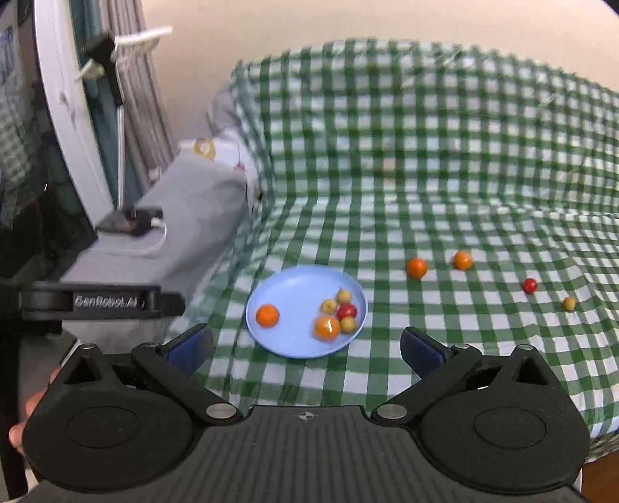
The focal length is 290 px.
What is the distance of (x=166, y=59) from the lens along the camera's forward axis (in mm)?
829

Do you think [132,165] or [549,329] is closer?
[549,329]

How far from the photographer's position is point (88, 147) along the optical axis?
0.824 m

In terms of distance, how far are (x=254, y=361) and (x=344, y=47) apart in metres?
0.760

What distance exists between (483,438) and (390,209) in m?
0.682

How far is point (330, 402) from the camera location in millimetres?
347

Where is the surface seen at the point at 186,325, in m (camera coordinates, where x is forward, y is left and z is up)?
(0.433, 0.195, -0.109)

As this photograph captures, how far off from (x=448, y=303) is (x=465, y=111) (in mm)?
508

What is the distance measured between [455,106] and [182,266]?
2.411ft

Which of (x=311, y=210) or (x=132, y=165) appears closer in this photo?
(x=311, y=210)

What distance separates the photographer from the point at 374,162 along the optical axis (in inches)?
28.51

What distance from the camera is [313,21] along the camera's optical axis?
2.232 ft

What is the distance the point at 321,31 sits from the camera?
695 millimetres

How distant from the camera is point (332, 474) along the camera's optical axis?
3.9 centimetres

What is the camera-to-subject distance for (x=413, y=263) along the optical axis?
0.506 m

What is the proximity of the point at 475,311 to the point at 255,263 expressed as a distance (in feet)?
1.370

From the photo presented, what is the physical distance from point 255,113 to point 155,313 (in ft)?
2.266

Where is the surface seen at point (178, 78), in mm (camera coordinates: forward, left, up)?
(881, 496, 696)

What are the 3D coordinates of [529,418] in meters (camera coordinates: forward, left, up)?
(0.043, -0.050, -0.036)

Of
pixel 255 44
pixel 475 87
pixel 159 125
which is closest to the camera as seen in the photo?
pixel 475 87

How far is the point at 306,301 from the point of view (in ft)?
1.614

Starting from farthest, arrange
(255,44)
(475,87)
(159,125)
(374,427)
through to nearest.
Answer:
1. (159,125)
2. (255,44)
3. (475,87)
4. (374,427)

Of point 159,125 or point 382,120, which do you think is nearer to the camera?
point 382,120
